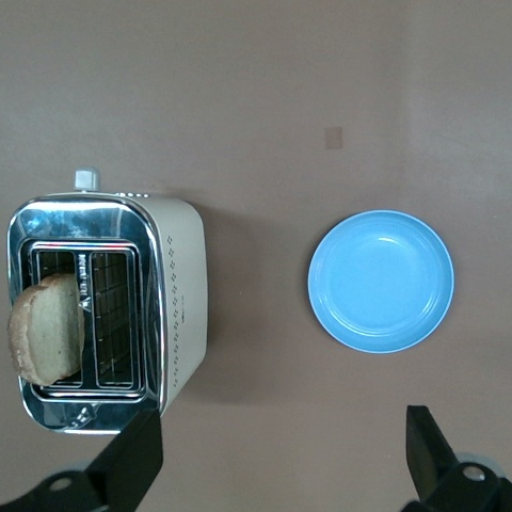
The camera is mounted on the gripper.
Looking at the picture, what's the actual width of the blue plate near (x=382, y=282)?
about 20.2 centimetres
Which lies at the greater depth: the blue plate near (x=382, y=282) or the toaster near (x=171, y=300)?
the blue plate
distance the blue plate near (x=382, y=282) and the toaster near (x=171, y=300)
about 28.9 centimetres
